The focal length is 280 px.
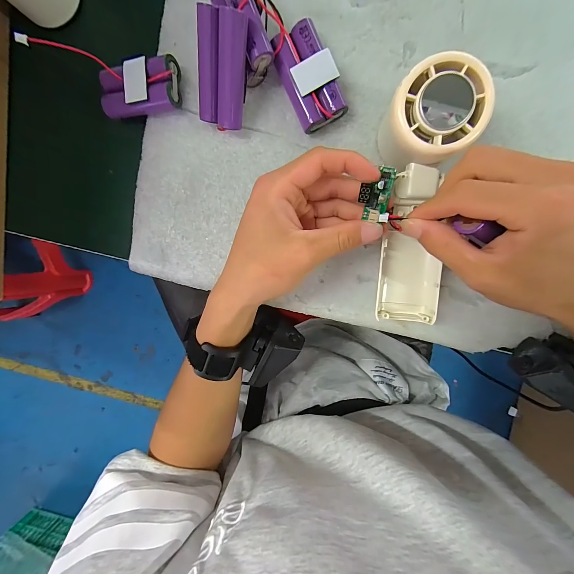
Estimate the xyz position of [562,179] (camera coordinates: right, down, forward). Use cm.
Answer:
(12.9, -5.1, 13.1)

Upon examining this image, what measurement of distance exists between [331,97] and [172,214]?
0.156 meters

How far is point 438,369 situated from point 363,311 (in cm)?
91.9

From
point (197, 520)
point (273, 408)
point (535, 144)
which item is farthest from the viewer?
point (273, 408)

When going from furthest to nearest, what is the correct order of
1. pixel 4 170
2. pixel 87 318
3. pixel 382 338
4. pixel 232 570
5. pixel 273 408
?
pixel 87 318 > pixel 382 338 > pixel 273 408 > pixel 4 170 > pixel 232 570

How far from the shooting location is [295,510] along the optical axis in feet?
0.645

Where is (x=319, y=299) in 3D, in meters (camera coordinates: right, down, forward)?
(0.028, 0.010, 0.238)

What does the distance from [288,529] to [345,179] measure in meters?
0.234

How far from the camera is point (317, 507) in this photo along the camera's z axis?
19.8 centimetres

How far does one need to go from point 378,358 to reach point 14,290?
997 mm

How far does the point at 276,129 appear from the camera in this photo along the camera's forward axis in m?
0.224

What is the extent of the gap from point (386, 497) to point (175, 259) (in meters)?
0.256

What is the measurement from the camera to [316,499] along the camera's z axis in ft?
0.679

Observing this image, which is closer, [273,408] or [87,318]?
[273,408]

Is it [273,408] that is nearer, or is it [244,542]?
[244,542]

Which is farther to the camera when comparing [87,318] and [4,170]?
[87,318]

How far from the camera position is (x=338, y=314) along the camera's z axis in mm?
237

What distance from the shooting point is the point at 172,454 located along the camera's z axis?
26.2 centimetres

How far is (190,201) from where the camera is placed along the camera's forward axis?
9.36 inches

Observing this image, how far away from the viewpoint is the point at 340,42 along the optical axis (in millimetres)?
212

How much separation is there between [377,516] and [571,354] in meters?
0.180

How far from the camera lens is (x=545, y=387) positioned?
203 millimetres

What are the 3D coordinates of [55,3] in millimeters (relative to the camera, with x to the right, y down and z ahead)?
(-184, -225, 222)
